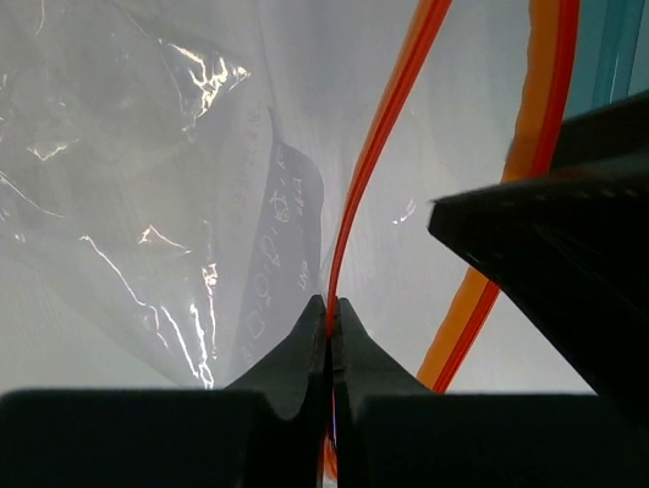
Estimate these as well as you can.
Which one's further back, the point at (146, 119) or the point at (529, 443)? the point at (146, 119)
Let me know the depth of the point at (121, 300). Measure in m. 0.289 m
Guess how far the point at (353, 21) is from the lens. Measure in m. 0.257 m
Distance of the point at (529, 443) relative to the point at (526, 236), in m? 0.093 m
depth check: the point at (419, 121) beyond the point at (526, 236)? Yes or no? yes
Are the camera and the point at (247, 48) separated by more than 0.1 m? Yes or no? yes
